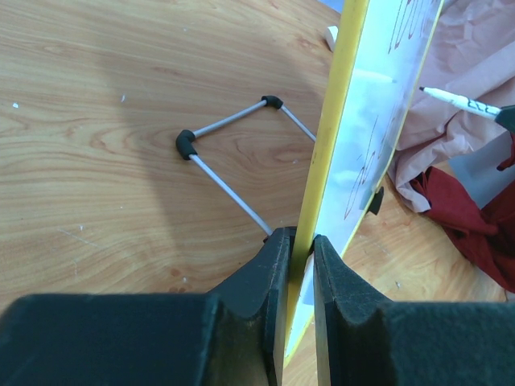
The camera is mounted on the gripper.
> What lateral offset do the fingertips have to make up to be aligned with the whiteboard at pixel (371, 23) (inches)? Tell me briefly.
Roughly 0.8 inches right.
> What is the distance that the fingertips are from the marker (inches)? Answer in a sentence.
It measures 8.6 inches.
> how far ahead along the gripper direction is the whiteboard
(Unit: inches) Tell me briefly.
About 0.9 inches along the axis.
